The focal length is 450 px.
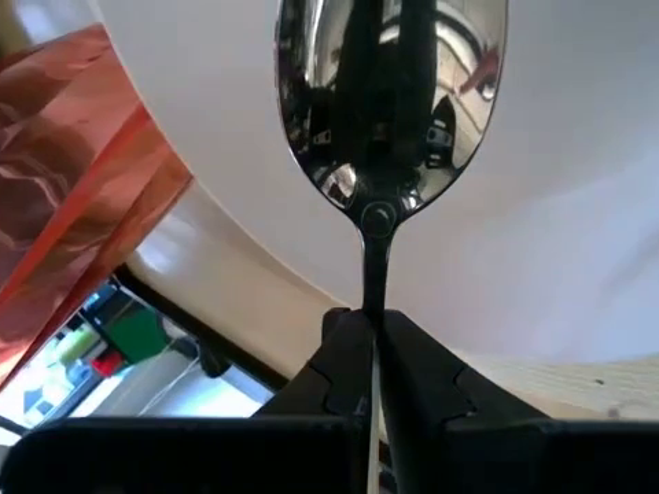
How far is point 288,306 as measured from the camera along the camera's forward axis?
379 mm

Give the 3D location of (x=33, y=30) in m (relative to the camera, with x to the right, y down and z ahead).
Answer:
(-0.195, -0.143, 0.295)

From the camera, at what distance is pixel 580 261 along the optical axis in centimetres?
16.5

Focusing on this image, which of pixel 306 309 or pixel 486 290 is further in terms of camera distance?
pixel 306 309

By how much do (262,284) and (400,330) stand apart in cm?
29.9

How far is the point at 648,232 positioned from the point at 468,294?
0.089 meters

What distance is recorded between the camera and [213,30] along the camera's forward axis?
0.627 ft

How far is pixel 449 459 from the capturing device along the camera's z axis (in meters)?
0.055

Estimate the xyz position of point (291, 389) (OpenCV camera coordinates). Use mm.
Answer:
(-6, 21, 65)

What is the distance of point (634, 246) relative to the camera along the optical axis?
14.7 cm

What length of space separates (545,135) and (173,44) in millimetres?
171

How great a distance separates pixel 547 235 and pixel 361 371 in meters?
0.124

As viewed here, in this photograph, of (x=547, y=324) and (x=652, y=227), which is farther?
(x=547, y=324)

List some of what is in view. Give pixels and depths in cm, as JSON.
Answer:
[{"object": "spoon", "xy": [387, 110], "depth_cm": 9.0}]

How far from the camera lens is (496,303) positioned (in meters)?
0.211

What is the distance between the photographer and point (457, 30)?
85mm

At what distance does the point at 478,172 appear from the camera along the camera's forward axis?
6.52 inches
